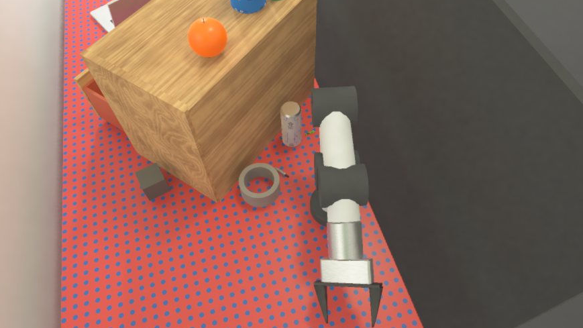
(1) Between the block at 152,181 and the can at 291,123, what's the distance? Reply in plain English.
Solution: They're about 37.2 cm apart.
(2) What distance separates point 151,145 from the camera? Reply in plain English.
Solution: Roughly 104.1 cm.
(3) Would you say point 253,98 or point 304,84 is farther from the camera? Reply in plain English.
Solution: Point 304,84 is further away.
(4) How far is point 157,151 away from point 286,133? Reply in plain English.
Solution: approx 32.8 cm
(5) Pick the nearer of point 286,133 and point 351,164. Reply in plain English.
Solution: Point 351,164 is closer to the camera.
